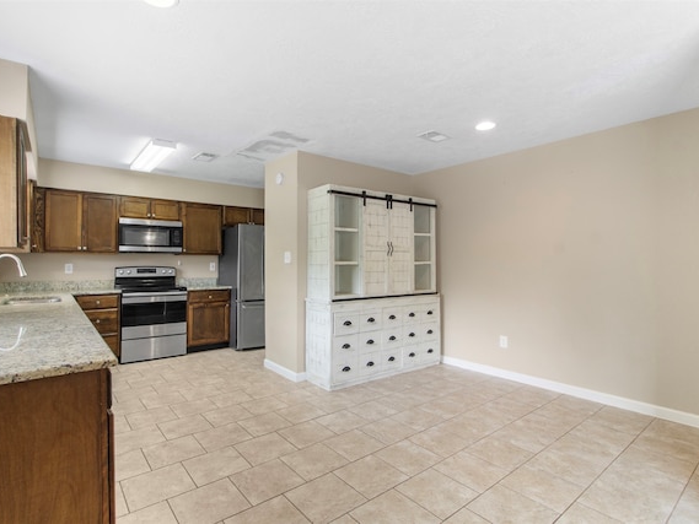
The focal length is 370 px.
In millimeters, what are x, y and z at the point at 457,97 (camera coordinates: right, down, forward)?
(771, -1182, 2706)

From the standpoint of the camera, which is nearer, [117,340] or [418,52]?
[418,52]

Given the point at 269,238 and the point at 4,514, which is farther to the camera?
the point at 269,238

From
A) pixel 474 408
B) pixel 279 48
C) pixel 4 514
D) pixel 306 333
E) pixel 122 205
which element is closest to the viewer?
pixel 4 514

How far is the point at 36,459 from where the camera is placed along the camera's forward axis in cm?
119

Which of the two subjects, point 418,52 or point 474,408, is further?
point 474,408

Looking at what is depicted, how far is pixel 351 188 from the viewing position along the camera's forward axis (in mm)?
3949

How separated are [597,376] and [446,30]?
3192 mm

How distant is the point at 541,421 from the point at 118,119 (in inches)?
167

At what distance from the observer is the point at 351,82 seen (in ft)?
8.11

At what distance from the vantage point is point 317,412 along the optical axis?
10.1ft

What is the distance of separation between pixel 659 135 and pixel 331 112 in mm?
2661

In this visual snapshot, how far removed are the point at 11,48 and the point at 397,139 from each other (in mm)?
2834

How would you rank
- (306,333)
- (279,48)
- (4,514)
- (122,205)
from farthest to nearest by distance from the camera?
(122,205), (306,333), (279,48), (4,514)

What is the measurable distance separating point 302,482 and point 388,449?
0.66 meters

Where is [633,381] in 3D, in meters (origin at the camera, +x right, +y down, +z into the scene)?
(2.39, 1.01, 3.25)

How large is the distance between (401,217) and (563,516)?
304 centimetres

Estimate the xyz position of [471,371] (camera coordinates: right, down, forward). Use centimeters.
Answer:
(139, 126, 434)

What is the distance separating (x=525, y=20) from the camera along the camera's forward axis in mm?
1866

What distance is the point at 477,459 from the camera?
7.90ft

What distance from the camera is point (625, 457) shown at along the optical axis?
2477 millimetres

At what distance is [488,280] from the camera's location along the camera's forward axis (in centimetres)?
426

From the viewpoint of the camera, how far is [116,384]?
3.70m
